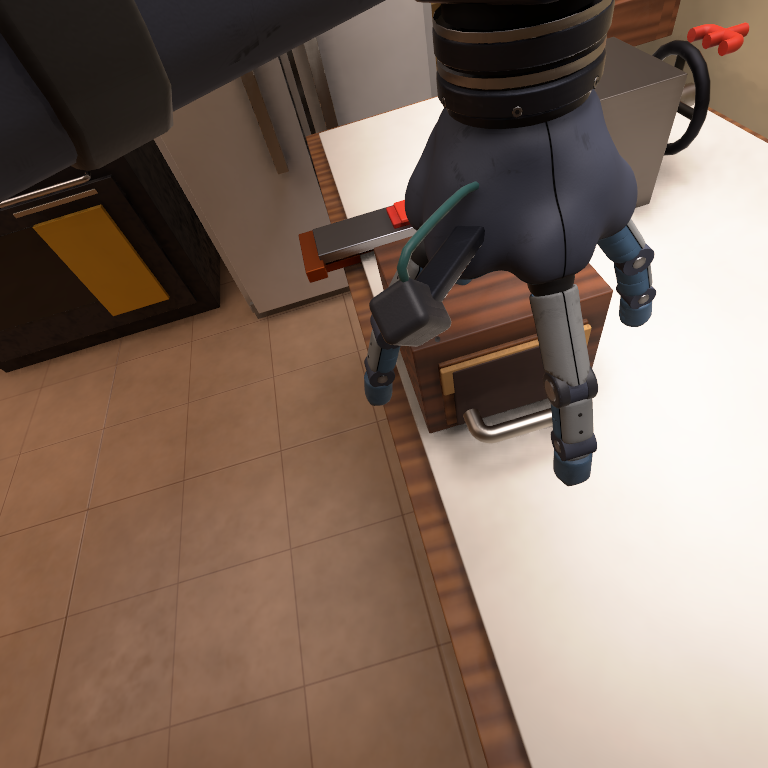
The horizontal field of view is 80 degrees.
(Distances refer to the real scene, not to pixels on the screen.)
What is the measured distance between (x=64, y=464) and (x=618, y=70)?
1.850 m

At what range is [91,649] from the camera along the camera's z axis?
118.0cm

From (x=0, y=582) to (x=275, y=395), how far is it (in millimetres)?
964

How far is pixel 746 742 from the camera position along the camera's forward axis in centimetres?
30.5

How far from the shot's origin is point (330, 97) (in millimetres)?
1261

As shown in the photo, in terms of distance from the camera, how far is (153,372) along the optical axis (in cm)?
177.5

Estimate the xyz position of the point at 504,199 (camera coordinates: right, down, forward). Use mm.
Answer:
(46, -70, 173)

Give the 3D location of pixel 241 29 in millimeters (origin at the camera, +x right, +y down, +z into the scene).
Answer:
(-21, -53, 68)

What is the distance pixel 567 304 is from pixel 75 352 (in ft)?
7.359

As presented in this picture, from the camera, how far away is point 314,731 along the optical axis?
0.986 metres

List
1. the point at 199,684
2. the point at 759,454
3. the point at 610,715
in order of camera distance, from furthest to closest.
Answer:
the point at 199,684, the point at 759,454, the point at 610,715

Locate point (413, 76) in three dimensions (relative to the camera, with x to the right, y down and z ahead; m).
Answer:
(0.084, -0.879, 1.301)

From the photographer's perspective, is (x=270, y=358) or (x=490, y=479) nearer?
(x=490, y=479)

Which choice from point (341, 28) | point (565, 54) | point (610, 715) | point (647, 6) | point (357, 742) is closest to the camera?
point (565, 54)

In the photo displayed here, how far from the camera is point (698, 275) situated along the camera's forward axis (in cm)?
55.7

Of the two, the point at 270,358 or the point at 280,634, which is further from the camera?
the point at 270,358

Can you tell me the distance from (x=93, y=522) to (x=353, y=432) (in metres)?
0.852

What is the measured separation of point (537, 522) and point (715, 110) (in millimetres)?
835

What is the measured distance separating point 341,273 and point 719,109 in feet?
3.951

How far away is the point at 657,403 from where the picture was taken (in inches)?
18.31

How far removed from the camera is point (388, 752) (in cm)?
94.1

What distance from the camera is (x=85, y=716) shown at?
1088 mm

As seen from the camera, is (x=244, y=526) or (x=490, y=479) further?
(x=244, y=526)
